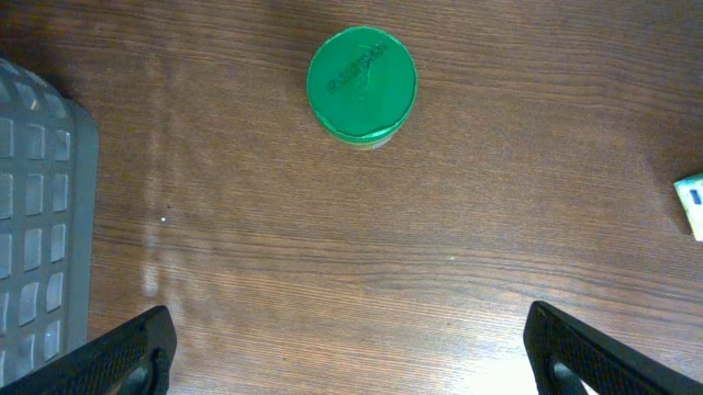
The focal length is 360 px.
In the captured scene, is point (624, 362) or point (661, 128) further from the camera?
point (661, 128)

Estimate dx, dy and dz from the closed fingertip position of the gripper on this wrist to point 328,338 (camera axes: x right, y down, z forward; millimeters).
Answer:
(-19, 87, 211)

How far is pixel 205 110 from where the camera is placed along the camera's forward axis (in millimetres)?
301

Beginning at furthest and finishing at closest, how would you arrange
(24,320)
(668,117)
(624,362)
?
(668,117) → (24,320) → (624,362)

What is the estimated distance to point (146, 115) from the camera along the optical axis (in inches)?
11.92

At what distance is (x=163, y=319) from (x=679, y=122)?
38.2 cm

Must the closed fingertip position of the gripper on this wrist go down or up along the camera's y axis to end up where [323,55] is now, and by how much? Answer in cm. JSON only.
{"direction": "up", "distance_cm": 11.8}

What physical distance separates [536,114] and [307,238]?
0.22 m

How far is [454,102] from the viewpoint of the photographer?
0.29 meters

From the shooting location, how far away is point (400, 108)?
0.21 metres

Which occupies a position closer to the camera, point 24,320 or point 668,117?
point 24,320

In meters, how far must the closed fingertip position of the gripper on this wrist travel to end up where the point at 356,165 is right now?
0.21

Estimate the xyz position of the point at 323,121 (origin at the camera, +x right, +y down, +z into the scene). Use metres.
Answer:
(-0.017, -0.046, 0.212)

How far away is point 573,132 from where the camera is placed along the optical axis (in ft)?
0.95

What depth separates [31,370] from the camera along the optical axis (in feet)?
0.80

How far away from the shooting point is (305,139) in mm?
299

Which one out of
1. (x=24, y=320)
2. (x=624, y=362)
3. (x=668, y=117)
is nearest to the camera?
(x=624, y=362)

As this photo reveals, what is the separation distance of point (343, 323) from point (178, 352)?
149 mm

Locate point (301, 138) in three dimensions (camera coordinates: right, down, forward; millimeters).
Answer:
(-42, -50, 299)

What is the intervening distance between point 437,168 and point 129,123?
0.27 meters

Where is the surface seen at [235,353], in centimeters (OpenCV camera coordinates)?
(-10.2, 13.6, 31.0)

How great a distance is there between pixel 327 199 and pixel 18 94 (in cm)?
21.3

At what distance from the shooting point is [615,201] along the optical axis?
0.29 m

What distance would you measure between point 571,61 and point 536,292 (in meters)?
0.19

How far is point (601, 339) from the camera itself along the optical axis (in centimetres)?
7.2

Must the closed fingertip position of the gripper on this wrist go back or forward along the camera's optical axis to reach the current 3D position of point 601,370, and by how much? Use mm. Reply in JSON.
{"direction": "back", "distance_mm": 30}
